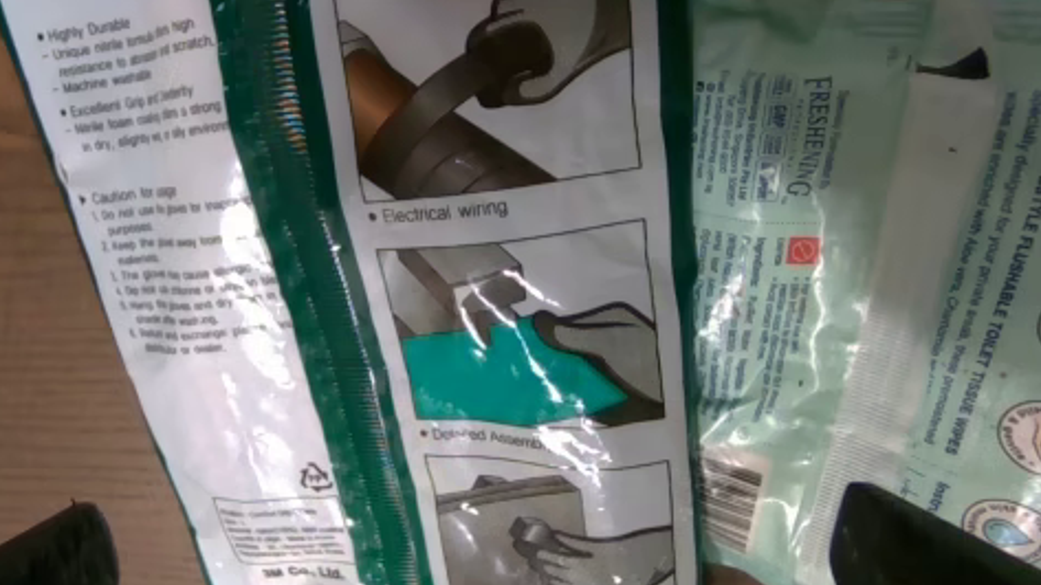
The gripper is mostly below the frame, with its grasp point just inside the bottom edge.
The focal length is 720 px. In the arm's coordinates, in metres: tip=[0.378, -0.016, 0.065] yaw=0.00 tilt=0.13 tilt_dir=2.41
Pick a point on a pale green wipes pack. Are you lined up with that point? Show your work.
Pale green wipes pack: pixel (932, 128)
Where the gripper would land: (483, 395)
Error right in the picture ~ 0.068 m
Error up in the picture ~ 0.054 m
Picture right, in the arm's axes = (cos(yaw), sin(yaw)) = (cos(0.00), sin(0.00)) = (1.000, 0.000)
Picture up, in the arm's axes = (-sin(yaw), cos(yaw)) = (0.000, 1.000)
Move = error right * picture right + error up * picture up = 0.068 * (1.000, 0.000) + 0.054 * (0.000, 1.000) = (0.068, 0.054) m
Target = tip + move = (0.378, -0.016) + (0.068, 0.054) = (0.446, 0.038) m
Distance to move = sqrt(0.068**2 + 0.054**2) = 0.087 m
Lined up (within 0.02 m)? 0.087 >= 0.02, so no
